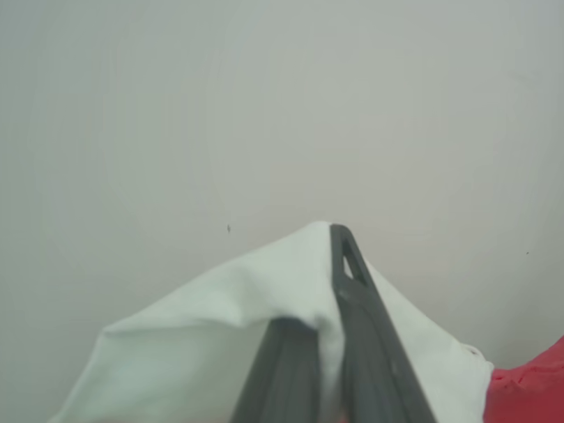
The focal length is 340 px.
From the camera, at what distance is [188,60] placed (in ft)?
1.19

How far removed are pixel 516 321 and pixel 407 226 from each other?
38.2 cm

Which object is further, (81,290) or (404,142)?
(404,142)

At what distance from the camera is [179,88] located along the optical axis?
14.39 inches

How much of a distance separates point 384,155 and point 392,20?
0.550 ft

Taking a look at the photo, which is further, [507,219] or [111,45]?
[507,219]

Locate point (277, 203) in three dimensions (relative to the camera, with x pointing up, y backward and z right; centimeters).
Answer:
(1.0, -42.5, -0.4)

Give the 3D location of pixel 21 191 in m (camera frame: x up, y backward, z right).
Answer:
(0.019, -0.343, -0.249)

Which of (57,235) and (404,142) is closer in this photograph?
(57,235)

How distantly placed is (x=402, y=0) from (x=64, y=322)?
54.8 cm

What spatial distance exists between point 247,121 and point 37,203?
22.6cm

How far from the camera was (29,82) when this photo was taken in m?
0.33

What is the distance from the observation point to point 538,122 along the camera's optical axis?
0.53 m

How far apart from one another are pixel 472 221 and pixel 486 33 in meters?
0.29

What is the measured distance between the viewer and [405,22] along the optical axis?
42.3 centimetres

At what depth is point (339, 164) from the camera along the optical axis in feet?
1.44

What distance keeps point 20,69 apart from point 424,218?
1.676 ft

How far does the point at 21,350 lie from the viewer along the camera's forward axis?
368mm

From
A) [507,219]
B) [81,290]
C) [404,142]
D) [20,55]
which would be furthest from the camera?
[507,219]

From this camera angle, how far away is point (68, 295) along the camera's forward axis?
14.68 inches

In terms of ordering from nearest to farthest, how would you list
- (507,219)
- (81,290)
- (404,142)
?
1. (81,290)
2. (404,142)
3. (507,219)

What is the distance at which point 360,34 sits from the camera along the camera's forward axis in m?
0.41

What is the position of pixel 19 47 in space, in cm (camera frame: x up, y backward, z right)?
(14.7, -32.0, -23.4)
